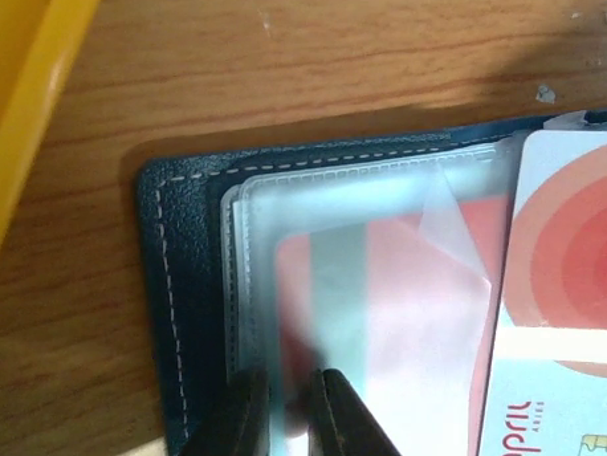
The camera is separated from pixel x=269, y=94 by 8.7 centimeters.
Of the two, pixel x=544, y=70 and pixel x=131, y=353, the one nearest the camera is pixel x=131, y=353.
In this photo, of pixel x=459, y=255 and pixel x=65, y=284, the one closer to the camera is pixel x=65, y=284.
